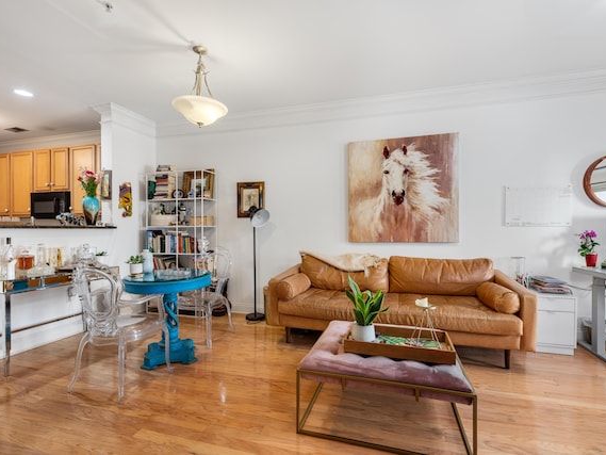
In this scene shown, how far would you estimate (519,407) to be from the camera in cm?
211

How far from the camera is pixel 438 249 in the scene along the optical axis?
3719 mm

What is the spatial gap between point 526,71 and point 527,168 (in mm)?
986

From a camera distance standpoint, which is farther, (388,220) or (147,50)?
(388,220)

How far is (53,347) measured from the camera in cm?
317

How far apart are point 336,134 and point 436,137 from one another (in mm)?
1180

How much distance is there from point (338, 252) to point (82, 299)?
2724 mm

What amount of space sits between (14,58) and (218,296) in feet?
9.47

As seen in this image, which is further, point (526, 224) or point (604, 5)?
point (526, 224)

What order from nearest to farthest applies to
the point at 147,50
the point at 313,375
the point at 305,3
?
the point at 313,375 < the point at 305,3 < the point at 147,50

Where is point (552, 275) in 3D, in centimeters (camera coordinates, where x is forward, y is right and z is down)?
(345, 267, 51)

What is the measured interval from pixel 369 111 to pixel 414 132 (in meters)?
0.61

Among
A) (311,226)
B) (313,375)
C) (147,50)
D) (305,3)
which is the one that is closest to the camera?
(313,375)

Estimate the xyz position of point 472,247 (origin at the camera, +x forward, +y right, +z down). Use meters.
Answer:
(3.64, 1.93, 0.23)

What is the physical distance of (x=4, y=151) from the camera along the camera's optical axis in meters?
5.45

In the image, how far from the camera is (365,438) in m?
1.79

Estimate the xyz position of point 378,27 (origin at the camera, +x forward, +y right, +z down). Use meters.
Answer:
(2.48, 0.59, -1.57)

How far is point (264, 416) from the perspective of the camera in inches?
78.6

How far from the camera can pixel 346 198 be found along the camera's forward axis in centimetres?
399

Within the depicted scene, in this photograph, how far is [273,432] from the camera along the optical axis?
6.06 feet

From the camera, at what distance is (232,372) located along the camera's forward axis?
2591 millimetres

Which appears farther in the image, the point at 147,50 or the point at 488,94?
the point at 488,94

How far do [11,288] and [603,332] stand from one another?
17.0 feet
